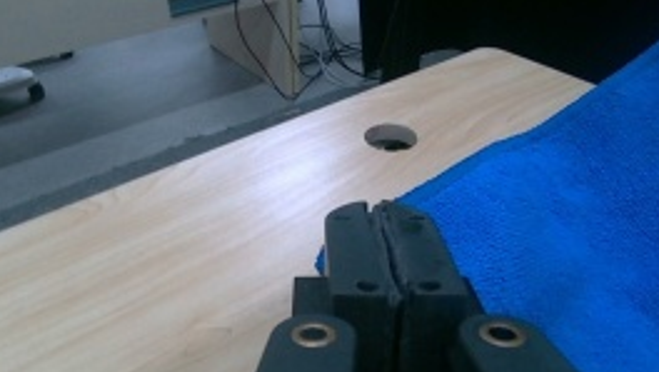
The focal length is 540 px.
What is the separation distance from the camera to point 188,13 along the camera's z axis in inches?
59.66

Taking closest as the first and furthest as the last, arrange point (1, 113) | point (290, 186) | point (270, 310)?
point (270, 310)
point (290, 186)
point (1, 113)

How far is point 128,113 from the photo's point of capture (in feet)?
5.623

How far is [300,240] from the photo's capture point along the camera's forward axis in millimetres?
394

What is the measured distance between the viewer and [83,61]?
2.026m

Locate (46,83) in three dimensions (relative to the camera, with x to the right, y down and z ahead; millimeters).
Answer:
(-986, -354, 1877)

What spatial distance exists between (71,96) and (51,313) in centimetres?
167.2

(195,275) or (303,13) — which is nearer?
(195,275)

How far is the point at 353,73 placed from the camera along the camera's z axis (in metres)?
1.959

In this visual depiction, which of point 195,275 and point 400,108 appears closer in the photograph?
point 195,275

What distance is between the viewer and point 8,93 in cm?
179.7

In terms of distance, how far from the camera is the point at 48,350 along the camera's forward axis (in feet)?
1.029

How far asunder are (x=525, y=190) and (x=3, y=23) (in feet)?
4.614

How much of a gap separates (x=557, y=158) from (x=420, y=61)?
1622 millimetres

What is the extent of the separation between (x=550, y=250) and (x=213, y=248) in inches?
10.80

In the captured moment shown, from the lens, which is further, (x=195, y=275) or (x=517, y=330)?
(x=195, y=275)

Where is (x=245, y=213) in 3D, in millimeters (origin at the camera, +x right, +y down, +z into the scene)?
(-65, 22, 420)

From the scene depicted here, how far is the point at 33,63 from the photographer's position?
6.564ft

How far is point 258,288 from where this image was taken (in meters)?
0.355

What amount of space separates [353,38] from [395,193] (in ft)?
5.958

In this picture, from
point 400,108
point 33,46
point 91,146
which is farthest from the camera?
point 91,146

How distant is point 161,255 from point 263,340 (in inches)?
4.25

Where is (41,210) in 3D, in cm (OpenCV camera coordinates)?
(-71.8, 6.3, 132.7)
